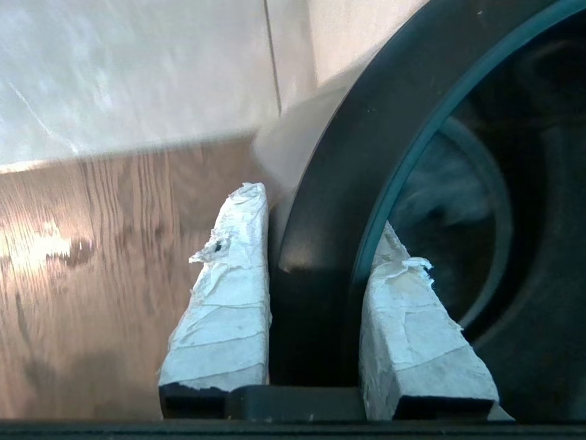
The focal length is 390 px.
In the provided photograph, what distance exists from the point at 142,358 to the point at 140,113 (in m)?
0.37

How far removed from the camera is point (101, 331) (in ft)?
1.93

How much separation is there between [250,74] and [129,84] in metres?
0.18

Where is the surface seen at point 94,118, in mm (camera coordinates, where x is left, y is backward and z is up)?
(290, -558, 148)

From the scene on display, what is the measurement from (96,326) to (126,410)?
0.14m

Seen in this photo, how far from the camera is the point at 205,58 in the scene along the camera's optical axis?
1.859ft

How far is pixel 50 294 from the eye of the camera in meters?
0.58

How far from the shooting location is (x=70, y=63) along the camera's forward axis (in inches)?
21.60

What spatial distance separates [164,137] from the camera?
0.57 meters

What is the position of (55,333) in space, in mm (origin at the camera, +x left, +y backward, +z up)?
(366, -582, -174)

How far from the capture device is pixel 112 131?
1.845 feet

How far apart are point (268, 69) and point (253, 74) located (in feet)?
0.08

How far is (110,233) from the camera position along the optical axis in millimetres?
576

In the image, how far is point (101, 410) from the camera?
60.0 centimetres
